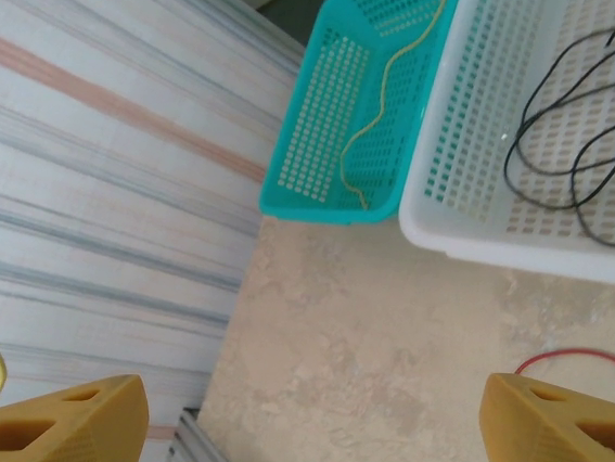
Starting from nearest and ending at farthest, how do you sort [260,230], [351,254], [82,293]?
[351,254], [82,293], [260,230]

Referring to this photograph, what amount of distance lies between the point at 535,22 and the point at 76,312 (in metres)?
0.744

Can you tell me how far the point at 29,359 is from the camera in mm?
657

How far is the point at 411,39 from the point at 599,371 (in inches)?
19.28

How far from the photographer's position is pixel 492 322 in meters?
0.396

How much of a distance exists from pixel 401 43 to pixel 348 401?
19.84 inches

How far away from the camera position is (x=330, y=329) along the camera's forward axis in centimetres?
56.3

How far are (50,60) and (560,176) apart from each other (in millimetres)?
697

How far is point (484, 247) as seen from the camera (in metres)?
0.310

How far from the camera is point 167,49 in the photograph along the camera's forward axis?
737mm

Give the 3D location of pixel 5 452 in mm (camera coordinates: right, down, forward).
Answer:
(-45, 33, 62)

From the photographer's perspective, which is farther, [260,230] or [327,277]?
[260,230]

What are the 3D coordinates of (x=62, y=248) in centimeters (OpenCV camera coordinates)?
(-38.7, 2.8, 67.2)

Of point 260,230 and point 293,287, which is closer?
point 293,287

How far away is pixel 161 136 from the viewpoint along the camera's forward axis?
74.5cm

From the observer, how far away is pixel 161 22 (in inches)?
28.57

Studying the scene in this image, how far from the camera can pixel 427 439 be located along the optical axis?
1.340 feet
